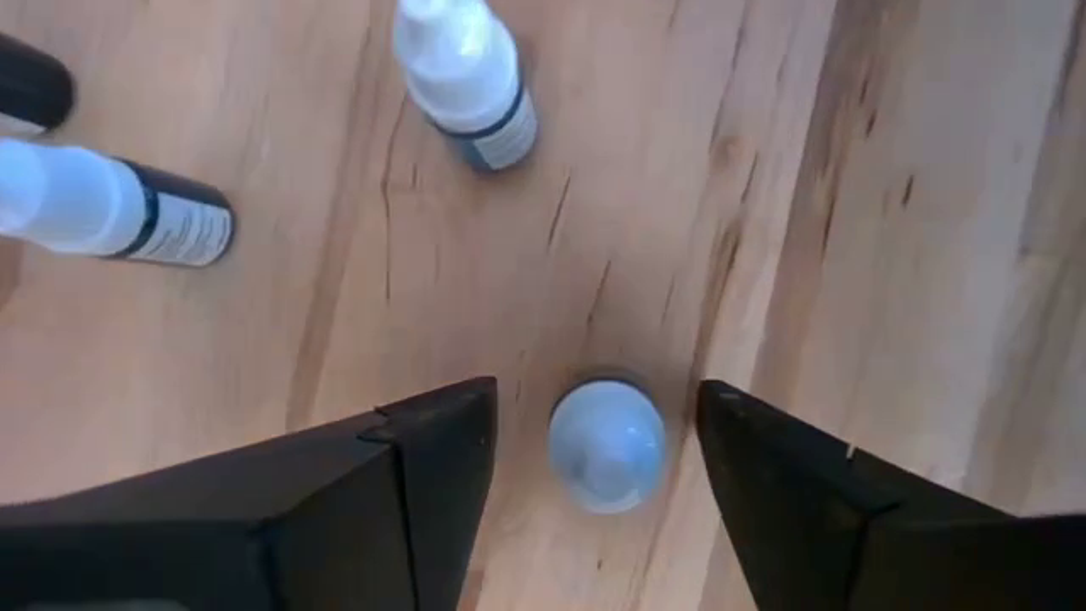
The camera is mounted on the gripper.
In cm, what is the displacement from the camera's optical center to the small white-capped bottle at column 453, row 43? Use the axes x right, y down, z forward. [-1.3, -3.5, 7.2]
